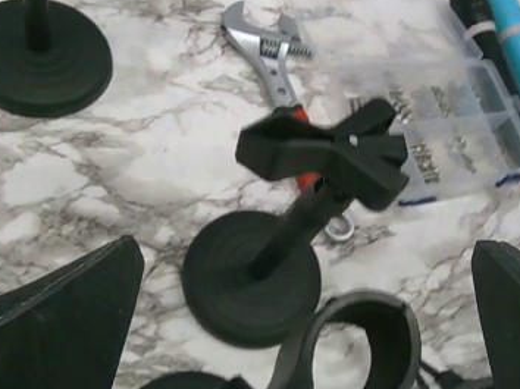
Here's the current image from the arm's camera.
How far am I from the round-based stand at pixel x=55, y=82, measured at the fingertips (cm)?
37.7cm
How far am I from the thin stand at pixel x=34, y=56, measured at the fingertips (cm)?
39.2cm
